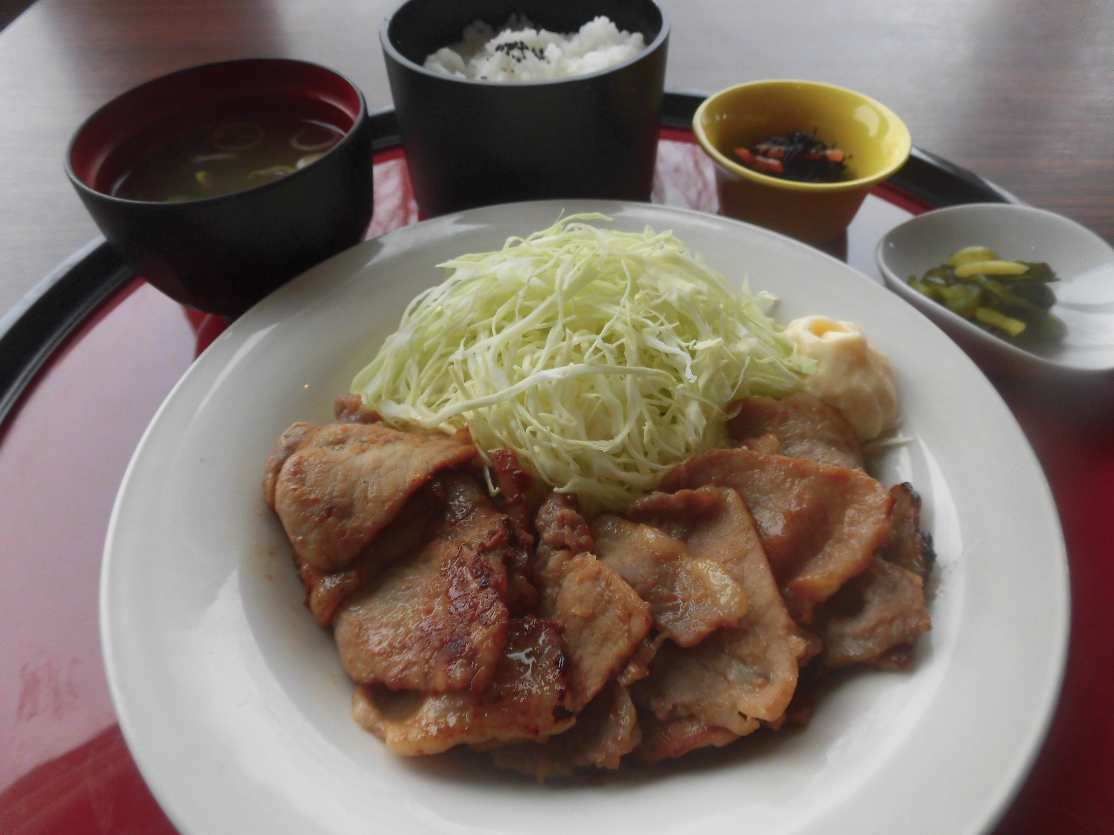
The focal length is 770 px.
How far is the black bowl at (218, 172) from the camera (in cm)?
31.8
